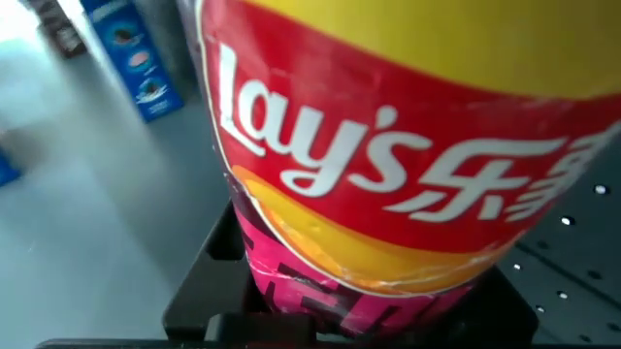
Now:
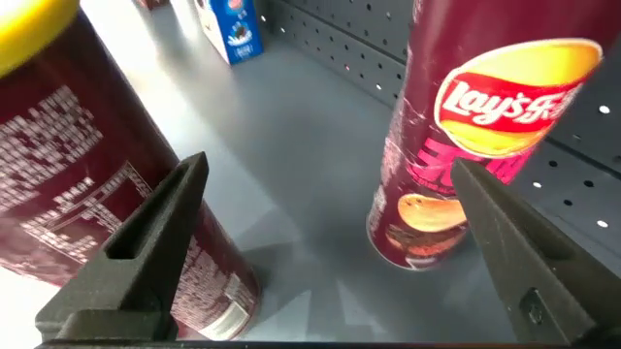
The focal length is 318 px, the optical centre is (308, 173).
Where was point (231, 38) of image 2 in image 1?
[139, 97]
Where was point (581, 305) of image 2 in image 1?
on the gripper
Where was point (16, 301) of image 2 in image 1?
out of view
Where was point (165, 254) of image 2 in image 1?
on the gripper
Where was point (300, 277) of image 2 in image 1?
out of view
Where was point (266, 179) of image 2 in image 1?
[172, 264]
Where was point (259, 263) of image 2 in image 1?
out of view
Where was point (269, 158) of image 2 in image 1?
[179, 235]
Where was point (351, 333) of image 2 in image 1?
out of view
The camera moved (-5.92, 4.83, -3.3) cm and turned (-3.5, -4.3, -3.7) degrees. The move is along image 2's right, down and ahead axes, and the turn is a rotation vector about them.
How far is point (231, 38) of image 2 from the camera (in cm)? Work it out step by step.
Same point in image 1: (139, 97)
Lens distortion: small
Corrected for the turn = (139, 97) rotated by (3.5, 4.3, 3.7) degrees = (172, 69)
Parallax in x = 172 - 231 = -59 px
Pixels from centre = 172 - 308 = -136 px
Depth = (focal length × move right - pixels from centre × move ahead) / parallax = (318 × (-5.92) - (-136) × (-3.3)) / (-59) = (-1882.56 - 448.8) / (-59) = -2331.36 / (-59) = 39.5 cm
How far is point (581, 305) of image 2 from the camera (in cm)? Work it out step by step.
Same point in image 1: it moves with the camera, so can't triangulate
Estimated depth ≈ 6.4 cm
